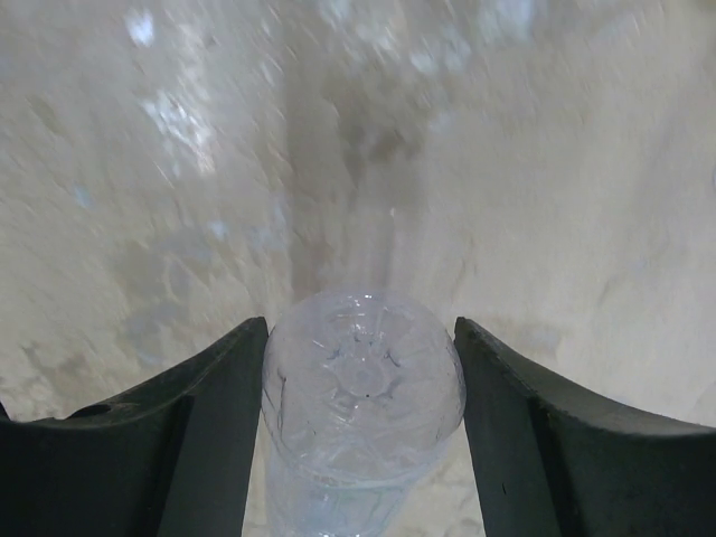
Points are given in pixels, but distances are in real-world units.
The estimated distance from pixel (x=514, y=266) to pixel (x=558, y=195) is 39 mm.
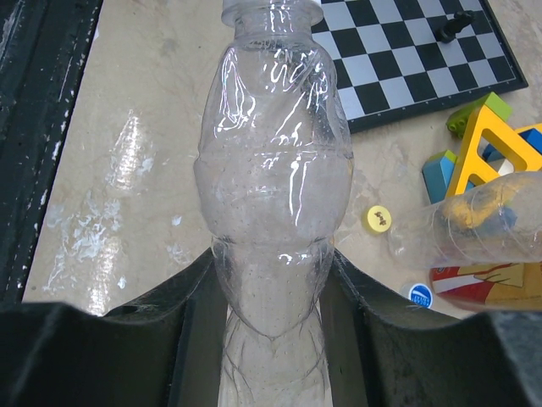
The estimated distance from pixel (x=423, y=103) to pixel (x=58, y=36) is 388 mm.
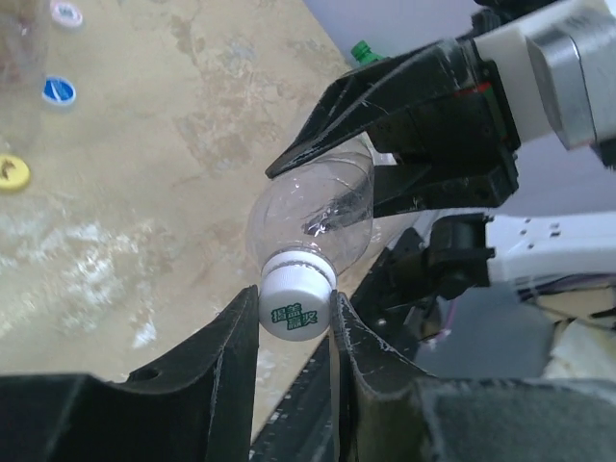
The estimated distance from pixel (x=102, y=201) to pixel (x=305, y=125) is 215 mm.
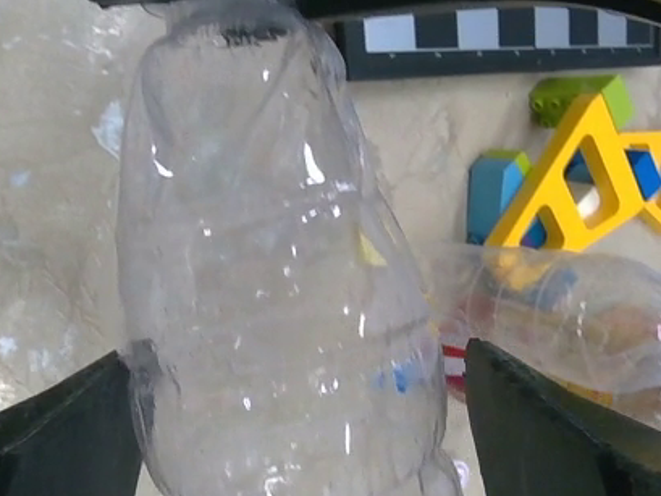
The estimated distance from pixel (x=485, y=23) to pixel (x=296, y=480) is 360 mm.
